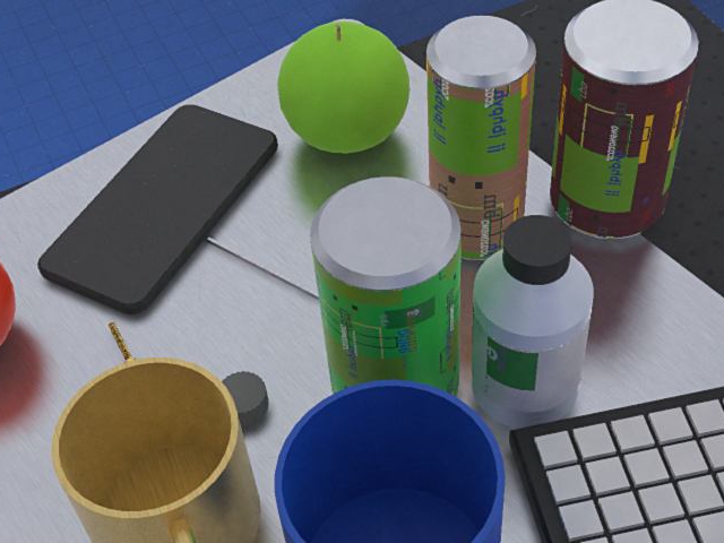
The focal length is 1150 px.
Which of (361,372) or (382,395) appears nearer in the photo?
(382,395)

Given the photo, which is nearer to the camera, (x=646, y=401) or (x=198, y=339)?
(x=646, y=401)

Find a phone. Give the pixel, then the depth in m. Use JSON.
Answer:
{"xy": [157, 208], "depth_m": 0.672}

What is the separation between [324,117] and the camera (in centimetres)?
65.6

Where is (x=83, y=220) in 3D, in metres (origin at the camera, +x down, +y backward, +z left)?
(-0.030, -0.670, 0.162)

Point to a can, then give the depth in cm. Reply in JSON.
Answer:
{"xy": [481, 126], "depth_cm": 56.0}

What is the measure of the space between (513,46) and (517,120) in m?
0.036

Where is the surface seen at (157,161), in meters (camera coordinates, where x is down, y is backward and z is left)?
(-0.067, -0.697, 0.123)

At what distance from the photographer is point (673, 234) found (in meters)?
0.648

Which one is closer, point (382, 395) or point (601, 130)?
point (382, 395)

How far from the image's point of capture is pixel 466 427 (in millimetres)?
480

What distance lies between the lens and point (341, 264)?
48.7cm

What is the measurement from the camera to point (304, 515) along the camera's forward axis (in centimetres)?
51.3

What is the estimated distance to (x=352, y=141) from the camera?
669mm

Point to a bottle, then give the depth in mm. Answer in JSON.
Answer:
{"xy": [531, 325], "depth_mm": 511}

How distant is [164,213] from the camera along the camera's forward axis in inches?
26.35

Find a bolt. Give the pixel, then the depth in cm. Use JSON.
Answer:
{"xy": [120, 342], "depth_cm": 61.5}

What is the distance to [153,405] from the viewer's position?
54.3 centimetres

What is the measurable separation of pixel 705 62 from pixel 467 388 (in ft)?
0.976

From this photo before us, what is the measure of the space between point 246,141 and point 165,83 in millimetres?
1094

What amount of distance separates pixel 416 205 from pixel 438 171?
3.86 inches
